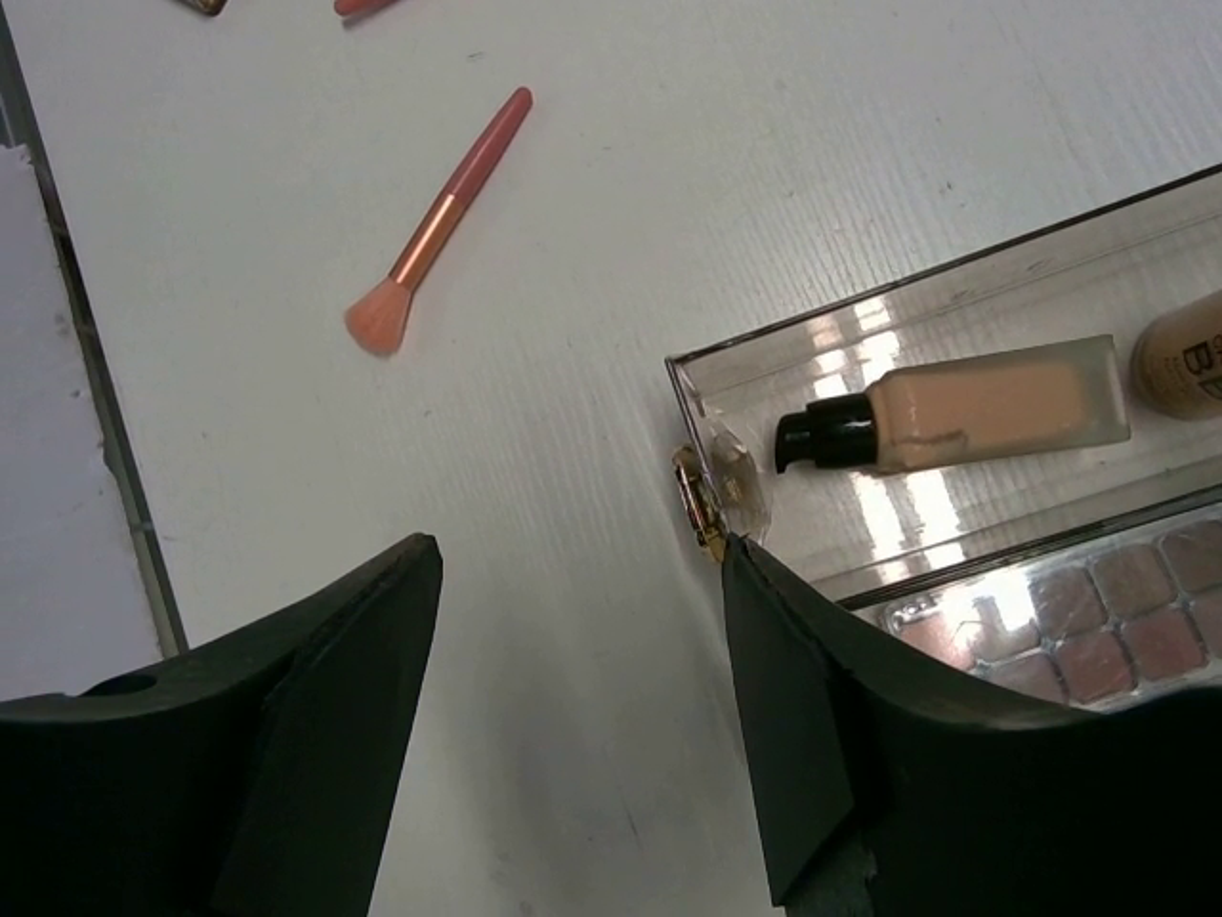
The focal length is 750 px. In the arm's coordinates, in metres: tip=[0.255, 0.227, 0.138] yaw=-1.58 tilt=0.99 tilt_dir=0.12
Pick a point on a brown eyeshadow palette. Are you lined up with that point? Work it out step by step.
Brown eyeshadow palette: pixel (1110, 621)
Where the gripper would land if lowered straight down: (660, 546)
Error right in the image ~ 0.146 m
Error up in the image ~ -0.023 m
Image right, in the arm's axes = (cos(yaw), sin(yaw)) = (cos(-1.58), sin(-1.58)) = (-0.009, -1.000)
Image up, in the arm's axes = (-sin(yaw), cos(yaw)) = (1.000, -0.009)
Move = error right * image right + error up * image up = 0.146 * (-0.009, -1.000) + (-0.023) * (1.000, -0.009) = (-0.024, -0.146) m
Target = tip + move = (0.255, 0.227) + (-0.024, -0.146) = (0.231, 0.081) m
Distance to move = sqrt((-0.024)**2 + (-0.146)**2) = 0.148 m
Lined up (within 0.02 m)? 0.148 >= 0.02, so no
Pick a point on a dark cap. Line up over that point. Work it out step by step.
Dark cap: pixel (833, 434)
Where the gripper would land if lowered straight down: (660, 546)
Error right in the image ~ 0.058 m
Error up in the image ~ 0.036 m
Image right, in the arm's axes = (cos(yaw), sin(yaw)) = (cos(-1.58), sin(-1.58)) = (-0.009, -1.000)
Image up, in the arm's axes = (-sin(yaw), cos(yaw)) = (1.000, -0.009)
Move = error right * image right + error up * image up = 0.058 * (-0.009, -1.000) + 0.036 * (1.000, -0.009) = (0.035, -0.058) m
Target = tip + move = (0.255, 0.227) + (0.035, -0.058) = (0.290, 0.169) m
Distance to move = sqrt(0.035**2 + (-0.058)**2) = 0.068 m
Lined up before moving (within 0.02 m)? 0.068 >= 0.02, so no
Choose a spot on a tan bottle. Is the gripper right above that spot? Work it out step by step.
Tan bottle: pixel (1177, 354)
Where the gripper would land if lowered straight down: (660, 546)
Error right in the image ~ 0.155 m
Error up in the image ~ 0.057 m
Image right, in the arm's axes = (cos(yaw), sin(yaw)) = (cos(-1.58), sin(-1.58)) = (-0.009, -1.000)
Image up, in the arm's axes = (-sin(yaw), cos(yaw)) = (1.000, -0.009)
Move = error right * image right + error up * image up = 0.155 * (-0.009, -1.000) + 0.057 * (1.000, -0.009) = (0.056, -0.156) m
Target = tip + move = (0.255, 0.227) + (0.056, -0.156) = (0.311, 0.071) m
Distance to move = sqrt(0.056**2 + (-0.156)**2) = 0.166 m
Lined up (within 0.02 m)? 0.166 >= 0.02, so no
